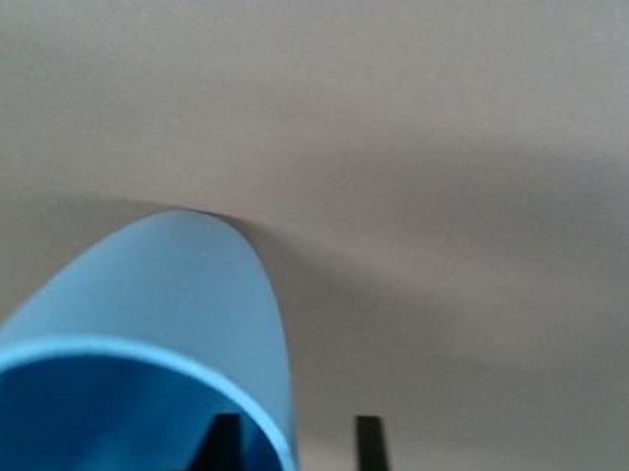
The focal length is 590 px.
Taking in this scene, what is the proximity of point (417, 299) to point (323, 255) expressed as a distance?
0.129ft

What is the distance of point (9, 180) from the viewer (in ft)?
0.688

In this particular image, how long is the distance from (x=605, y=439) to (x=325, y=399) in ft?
0.388

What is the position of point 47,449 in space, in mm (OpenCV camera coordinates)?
(-71, 57, 159)

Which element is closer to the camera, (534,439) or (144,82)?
(144,82)

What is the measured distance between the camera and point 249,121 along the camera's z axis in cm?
20.0

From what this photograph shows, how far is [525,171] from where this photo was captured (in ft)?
0.664

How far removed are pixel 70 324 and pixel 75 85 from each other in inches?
4.52

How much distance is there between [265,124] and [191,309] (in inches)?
3.64

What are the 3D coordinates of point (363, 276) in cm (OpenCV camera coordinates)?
(1.8, 1.5, 21.7)

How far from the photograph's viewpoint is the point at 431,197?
0.207 m

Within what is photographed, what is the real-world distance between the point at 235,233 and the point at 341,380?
0.074 m

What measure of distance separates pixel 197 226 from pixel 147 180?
3.0 centimetres

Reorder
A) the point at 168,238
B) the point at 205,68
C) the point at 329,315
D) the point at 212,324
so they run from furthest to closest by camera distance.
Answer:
the point at 329,315
the point at 205,68
the point at 168,238
the point at 212,324

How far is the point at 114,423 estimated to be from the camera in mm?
180

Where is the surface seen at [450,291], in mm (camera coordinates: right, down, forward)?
(51, 21, 218)

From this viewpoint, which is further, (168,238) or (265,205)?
(265,205)

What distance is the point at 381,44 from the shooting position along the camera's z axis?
19.1 centimetres

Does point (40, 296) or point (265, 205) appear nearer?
point (40, 296)

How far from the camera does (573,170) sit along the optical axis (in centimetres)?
20.2

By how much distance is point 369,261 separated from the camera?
0.705 ft

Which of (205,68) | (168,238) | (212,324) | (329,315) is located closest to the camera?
(212,324)

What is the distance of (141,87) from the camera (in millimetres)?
198
